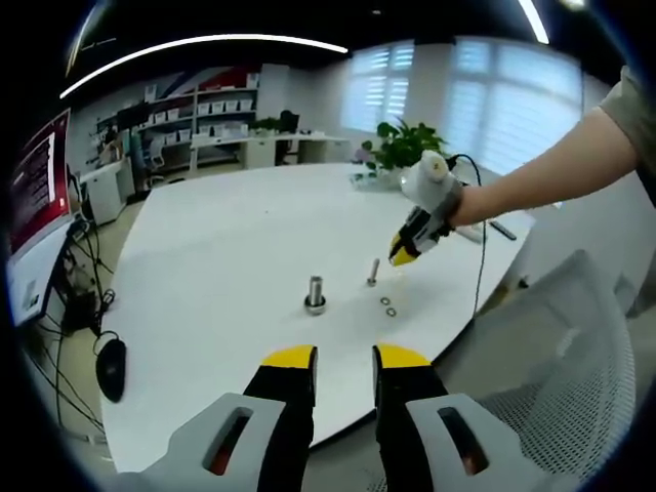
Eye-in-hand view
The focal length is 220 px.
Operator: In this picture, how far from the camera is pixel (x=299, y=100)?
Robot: I'd say 448.9 centimetres.
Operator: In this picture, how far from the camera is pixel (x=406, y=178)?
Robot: I'd say 28.5 centimetres.
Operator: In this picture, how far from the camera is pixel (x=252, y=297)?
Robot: I'd say 35.8 centimetres.
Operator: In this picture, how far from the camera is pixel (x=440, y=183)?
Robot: I'd say 25.2 centimetres.
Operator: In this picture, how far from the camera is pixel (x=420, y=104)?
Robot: I'd say 236.2 centimetres.
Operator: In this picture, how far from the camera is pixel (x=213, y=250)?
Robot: I'd say 45.0 centimetres.
